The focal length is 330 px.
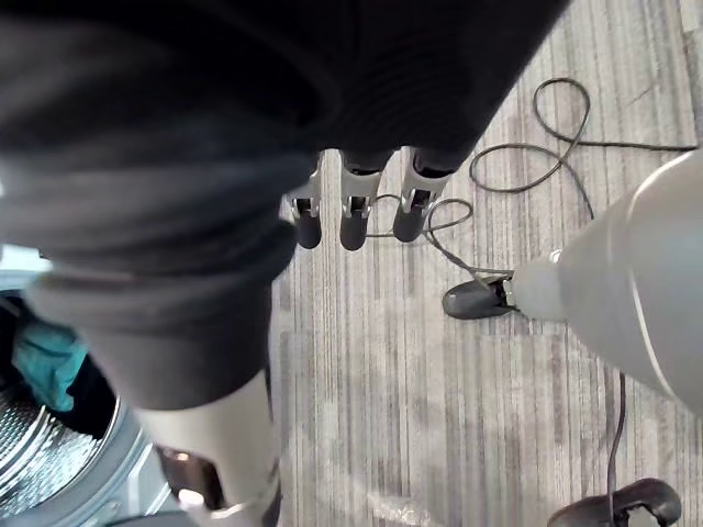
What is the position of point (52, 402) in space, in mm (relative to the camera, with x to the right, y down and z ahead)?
(-407, 175, 455)

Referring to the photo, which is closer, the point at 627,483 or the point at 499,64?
the point at 499,64

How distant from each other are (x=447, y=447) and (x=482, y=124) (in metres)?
0.649

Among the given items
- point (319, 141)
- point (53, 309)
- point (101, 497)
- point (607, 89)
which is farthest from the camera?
point (607, 89)

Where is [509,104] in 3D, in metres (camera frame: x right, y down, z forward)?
(0.307, -0.321, 0.612)

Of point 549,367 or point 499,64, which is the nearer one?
point 499,64

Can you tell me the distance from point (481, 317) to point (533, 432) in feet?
0.684

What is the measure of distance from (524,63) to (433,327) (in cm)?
59.8

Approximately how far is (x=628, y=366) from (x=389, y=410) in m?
0.502

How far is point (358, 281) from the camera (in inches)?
27.57

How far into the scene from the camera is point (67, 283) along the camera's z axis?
0.049 meters

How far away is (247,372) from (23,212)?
43 mm

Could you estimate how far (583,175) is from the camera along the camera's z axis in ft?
1.835

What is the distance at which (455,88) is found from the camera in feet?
0.237

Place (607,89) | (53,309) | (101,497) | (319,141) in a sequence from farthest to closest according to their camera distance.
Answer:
(607,89)
(101,497)
(319,141)
(53,309)

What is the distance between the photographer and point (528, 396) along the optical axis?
0.572 metres

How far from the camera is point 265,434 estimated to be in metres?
0.075

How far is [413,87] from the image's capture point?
0.068 m

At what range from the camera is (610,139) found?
0.549 metres

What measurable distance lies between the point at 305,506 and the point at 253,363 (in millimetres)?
807

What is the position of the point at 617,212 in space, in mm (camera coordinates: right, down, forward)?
(167, -40, 201)

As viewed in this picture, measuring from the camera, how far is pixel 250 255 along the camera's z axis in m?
0.059

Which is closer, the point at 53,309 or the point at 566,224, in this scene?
the point at 53,309
